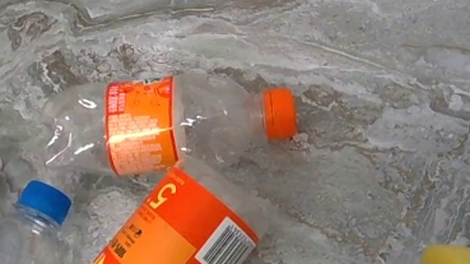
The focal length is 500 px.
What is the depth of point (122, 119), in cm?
29.5
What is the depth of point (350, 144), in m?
0.295
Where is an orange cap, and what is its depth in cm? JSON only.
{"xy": [280, 103], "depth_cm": 29.0}
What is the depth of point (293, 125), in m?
0.291
